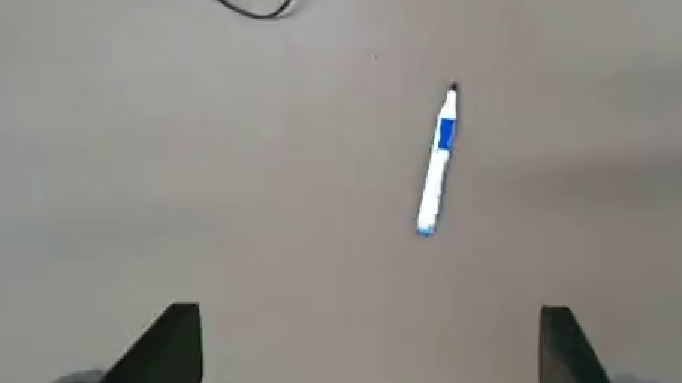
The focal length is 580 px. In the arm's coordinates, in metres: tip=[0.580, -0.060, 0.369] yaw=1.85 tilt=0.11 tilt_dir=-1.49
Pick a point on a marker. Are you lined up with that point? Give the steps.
Marker: pixel (443, 141)
Going straight down, the gripper lands at: (444, 142)
Error right in the picture ≈ -0.001 m
Error up in the picture ≈ 0.000 m
Picture right, in the arm's axes = (cos(yaw), sin(yaw)) = (cos(1.85), sin(1.85)) = (-0.276, 0.961)
Picture up, in the arm's axes = (-sin(yaw), cos(yaw)) = (-0.961, -0.276)
Move = error right × picture right + error up × picture up = -0.001 × (-0.276, 0.961) + 0.000 × (-0.961, -0.276) = (0.000, -0.001) m
Target = tip + move = (0.580, -0.060) + (0.000, -0.001) = (0.580, -0.061) m
Distance to move = √(0.000² + (-0.001)²) = 0.001 m
Lined up (within 0.02 m)? 0.001 < 0.02, so yes
